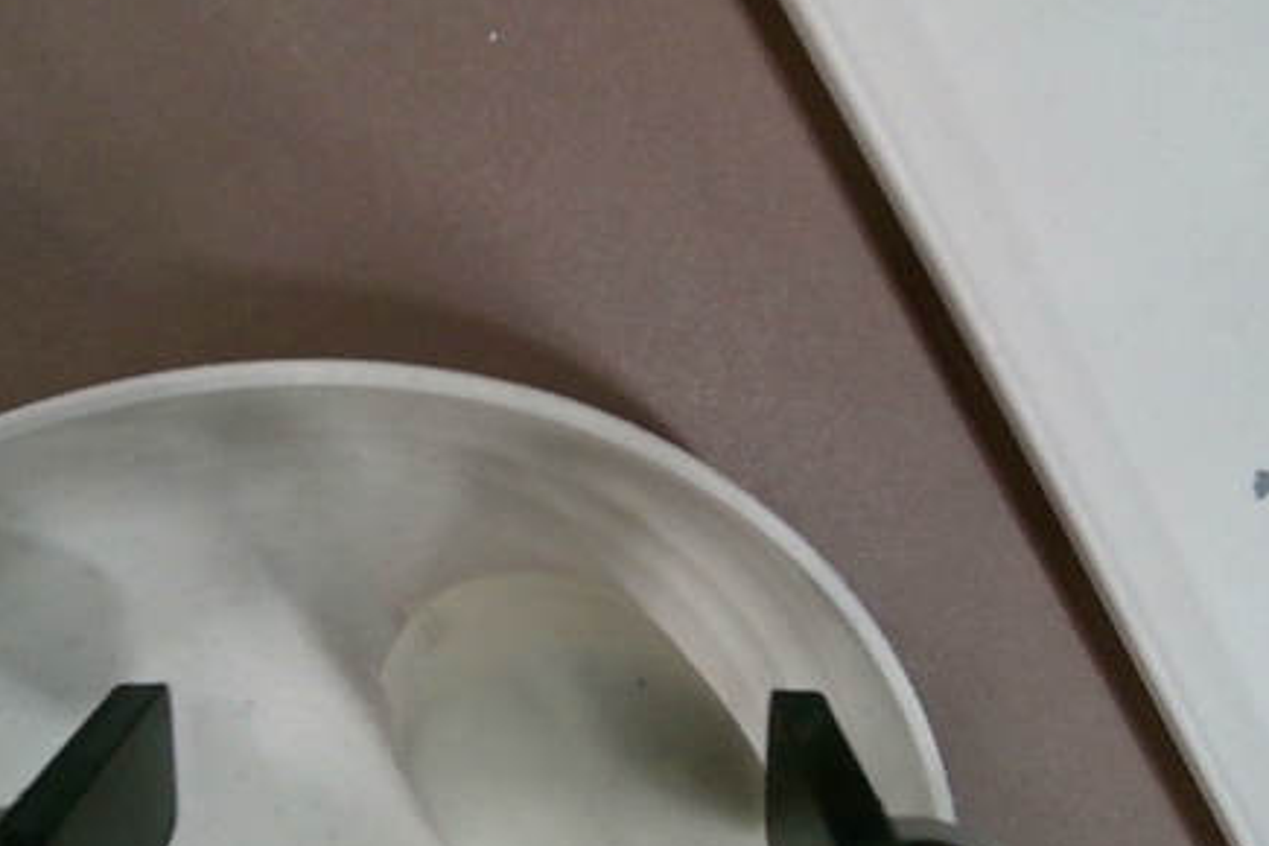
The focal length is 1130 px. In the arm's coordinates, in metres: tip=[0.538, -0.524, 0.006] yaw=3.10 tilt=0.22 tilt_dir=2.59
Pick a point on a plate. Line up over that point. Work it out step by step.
Plate: at (229, 532)
Where the gripper would land: (468, 762)
Error right in the image: about -0.032 m
Error up in the image: about 0.037 m
Image right, in the arm's axes = (cos(yaw), sin(yaw)) = (cos(3.10), sin(3.10)) = (-0.999, 0.042)
Image up, in the arm's axes = (-sin(yaw), cos(yaw)) = (-0.042, -0.999)
Move = error right * image right + error up * image up = -0.032 * (-0.999, 0.042) + 0.037 * (-0.042, -0.999) = (0.030, -0.038) m
Target = tip + move = (0.538, -0.524) + (0.030, -0.038) = (0.568, -0.562) m
Distance to move = sqrt(0.030^2 + (-0.038)^2) = 0.048 m
Lined up already (within 0.02 m)? 0.048 >= 0.02, so no
